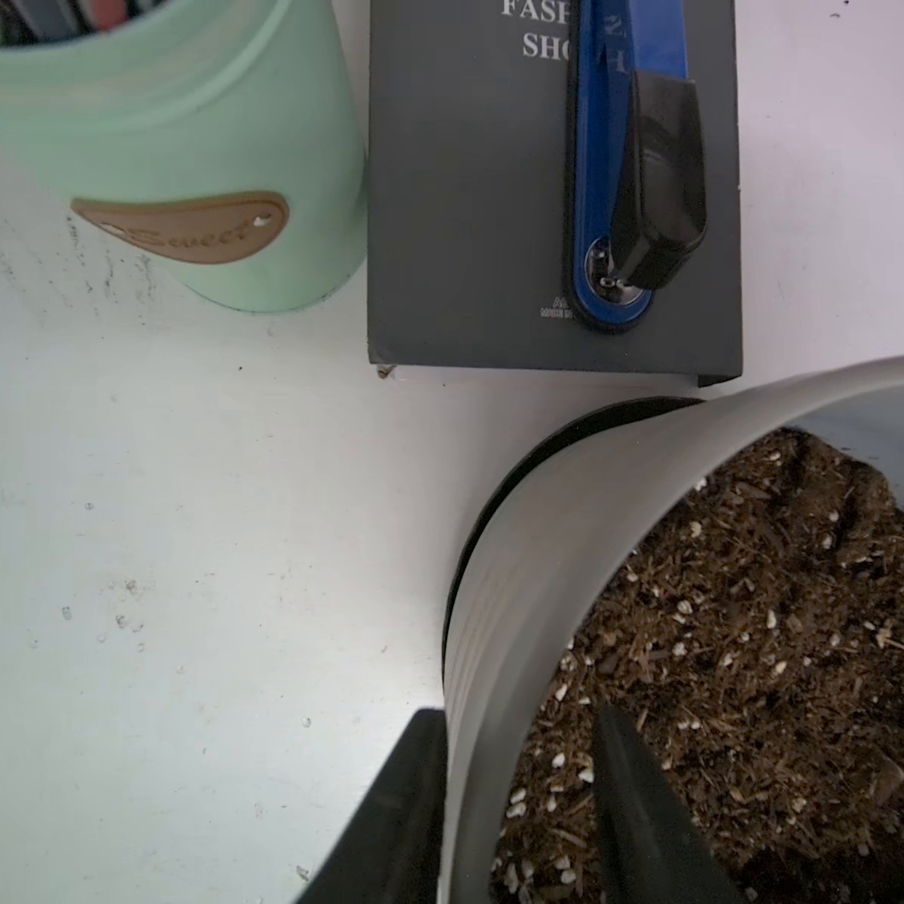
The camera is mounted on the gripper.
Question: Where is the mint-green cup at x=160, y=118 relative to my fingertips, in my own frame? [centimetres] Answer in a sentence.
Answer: The arm brings its fingertips to the mint-green cup at x=160, y=118 by translating the gripper 8 cm to the left, 10 cm up and 7 cm forward.

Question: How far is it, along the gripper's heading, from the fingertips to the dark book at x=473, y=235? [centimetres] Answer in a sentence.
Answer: Ignoring sideways offset, the dark book at x=473, y=235 is ahead of the fingertips along the approach axis by 17 cm.

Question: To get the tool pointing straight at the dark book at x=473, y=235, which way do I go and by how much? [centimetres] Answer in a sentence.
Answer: In the wrist camera view, aligning the jaws with the dark book at x=473, y=235 takes a move of 2 cm to the left and 7 cm up.

